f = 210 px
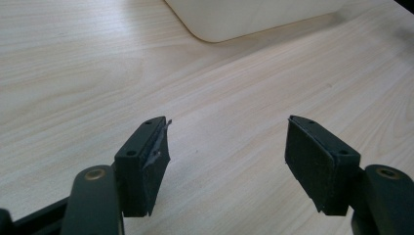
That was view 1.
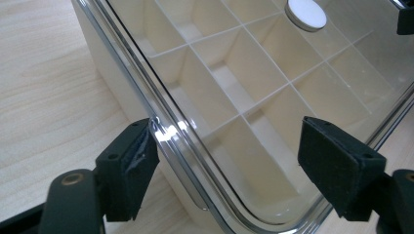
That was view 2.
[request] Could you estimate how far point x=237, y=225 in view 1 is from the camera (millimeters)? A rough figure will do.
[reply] 136 mm
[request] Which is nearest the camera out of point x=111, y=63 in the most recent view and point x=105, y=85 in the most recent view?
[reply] Point x=111, y=63 in the most recent view
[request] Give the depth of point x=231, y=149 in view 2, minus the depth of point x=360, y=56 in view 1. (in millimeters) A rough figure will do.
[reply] -118 mm
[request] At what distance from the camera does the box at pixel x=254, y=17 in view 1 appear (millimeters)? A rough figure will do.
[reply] 212 mm
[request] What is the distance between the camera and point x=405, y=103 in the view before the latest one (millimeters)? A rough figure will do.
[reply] 257 mm
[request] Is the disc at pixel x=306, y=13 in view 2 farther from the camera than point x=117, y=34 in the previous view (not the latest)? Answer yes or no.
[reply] No
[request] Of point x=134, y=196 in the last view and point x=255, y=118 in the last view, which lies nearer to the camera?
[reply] Point x=134, y=196 in the last view
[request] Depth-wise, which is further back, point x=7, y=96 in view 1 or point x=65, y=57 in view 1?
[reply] Point x=65, y=57 in view 1
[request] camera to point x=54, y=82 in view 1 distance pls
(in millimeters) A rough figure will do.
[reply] 152 mm
